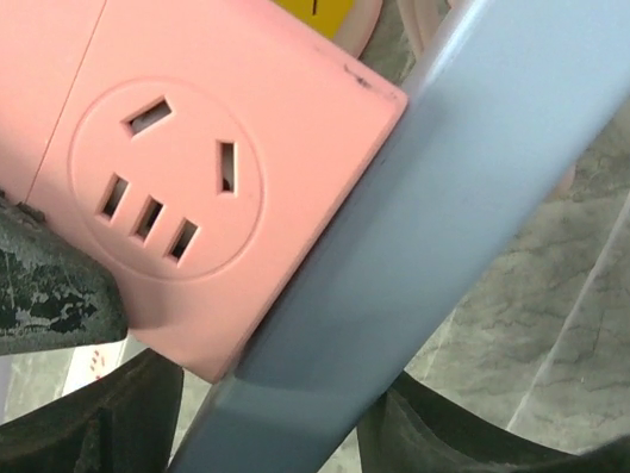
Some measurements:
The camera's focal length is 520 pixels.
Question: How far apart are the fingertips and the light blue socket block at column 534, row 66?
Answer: 0.100 metres

